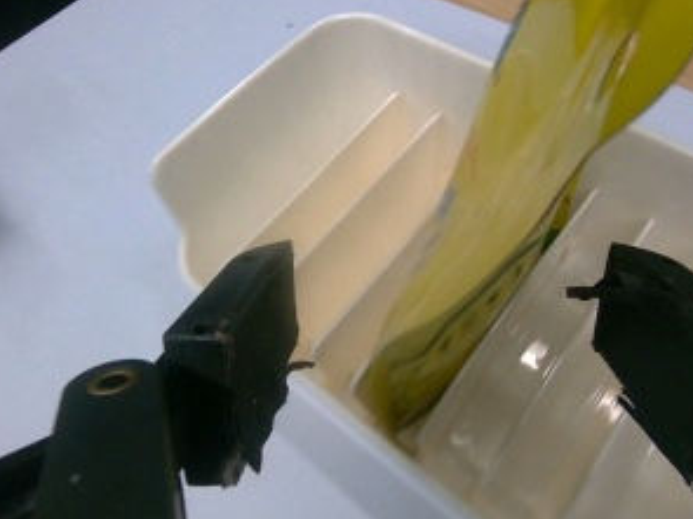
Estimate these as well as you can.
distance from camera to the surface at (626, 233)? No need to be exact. 21 cm
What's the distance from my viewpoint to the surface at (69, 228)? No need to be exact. 32 cm
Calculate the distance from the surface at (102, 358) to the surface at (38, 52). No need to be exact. 28 cm
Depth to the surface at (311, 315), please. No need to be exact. 25 cm
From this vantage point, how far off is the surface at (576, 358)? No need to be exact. 23 cm
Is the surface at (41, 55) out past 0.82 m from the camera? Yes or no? no
